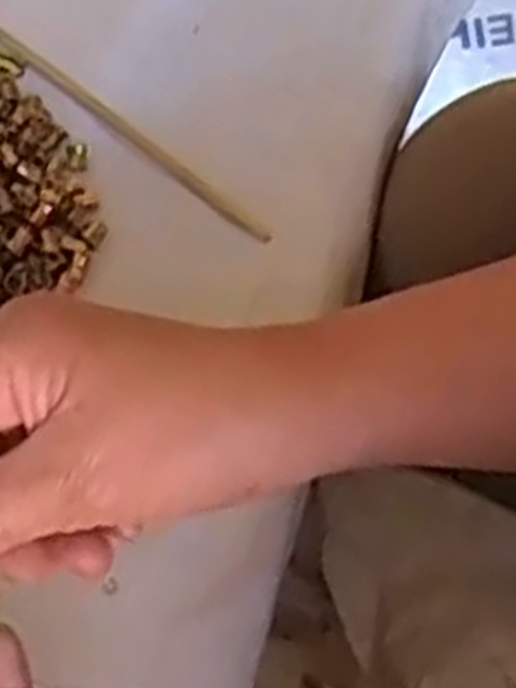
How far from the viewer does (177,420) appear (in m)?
0.316

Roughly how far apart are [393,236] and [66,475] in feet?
0.702

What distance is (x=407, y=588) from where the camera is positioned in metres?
0.529

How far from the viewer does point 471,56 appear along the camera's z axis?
37.15 inches

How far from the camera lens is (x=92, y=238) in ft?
1.543

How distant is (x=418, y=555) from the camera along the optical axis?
537 mm

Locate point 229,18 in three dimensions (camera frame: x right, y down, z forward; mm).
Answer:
(-13, -151, 522)

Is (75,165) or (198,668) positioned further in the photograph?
(75,165)

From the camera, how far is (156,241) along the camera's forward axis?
474mm

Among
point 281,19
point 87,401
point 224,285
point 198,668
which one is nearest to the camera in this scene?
point 87,401

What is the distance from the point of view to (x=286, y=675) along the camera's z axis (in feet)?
1.794

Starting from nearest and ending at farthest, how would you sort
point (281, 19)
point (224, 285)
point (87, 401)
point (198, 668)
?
point (87, 401), point (198, 668), point (224, 285), point (281, 19)

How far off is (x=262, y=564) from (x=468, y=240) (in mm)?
156

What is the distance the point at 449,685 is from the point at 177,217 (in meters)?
0.208

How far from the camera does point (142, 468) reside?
12.34 inches

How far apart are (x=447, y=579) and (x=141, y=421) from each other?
0.814 ft

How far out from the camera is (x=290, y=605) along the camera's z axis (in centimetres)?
58.2

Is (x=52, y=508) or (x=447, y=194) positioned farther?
(x=447, y=194)

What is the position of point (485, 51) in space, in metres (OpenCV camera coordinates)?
(0.189, -0.242, 0.950)

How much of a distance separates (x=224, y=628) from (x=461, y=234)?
18.1cm

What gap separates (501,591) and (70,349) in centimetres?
25.8

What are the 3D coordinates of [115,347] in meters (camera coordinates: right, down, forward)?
(-0.039, 0.001, 0.319)

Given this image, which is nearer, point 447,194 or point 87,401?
point 87,401
